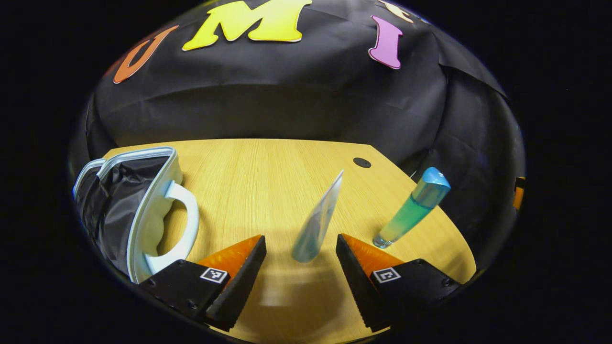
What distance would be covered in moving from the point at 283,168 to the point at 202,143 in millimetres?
261

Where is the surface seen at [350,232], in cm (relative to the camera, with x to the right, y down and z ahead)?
(6.7, 9.5, 20.1)

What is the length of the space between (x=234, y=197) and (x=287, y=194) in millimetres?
86

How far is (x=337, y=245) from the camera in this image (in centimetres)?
14.1

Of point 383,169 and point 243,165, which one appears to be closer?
point 243,165

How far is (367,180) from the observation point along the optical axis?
12.59 inches

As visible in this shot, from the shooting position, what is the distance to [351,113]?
439mm

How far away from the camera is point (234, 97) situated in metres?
0.32

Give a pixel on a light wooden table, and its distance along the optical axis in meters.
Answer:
[267,167], 0.304 meters

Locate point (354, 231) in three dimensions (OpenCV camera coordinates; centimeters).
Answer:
(7.2, 9.5, 20.2)

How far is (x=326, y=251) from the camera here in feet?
0.56

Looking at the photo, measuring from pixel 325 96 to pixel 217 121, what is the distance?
317 mm

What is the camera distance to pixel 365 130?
498mm

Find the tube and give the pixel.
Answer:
(318, 224)

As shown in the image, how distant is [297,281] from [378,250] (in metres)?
0.10

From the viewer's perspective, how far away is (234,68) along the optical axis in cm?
26.7

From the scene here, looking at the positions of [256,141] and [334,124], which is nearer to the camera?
[256,141]

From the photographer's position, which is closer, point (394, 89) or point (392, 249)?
point (392, 249)

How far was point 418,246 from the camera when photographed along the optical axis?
0.18m
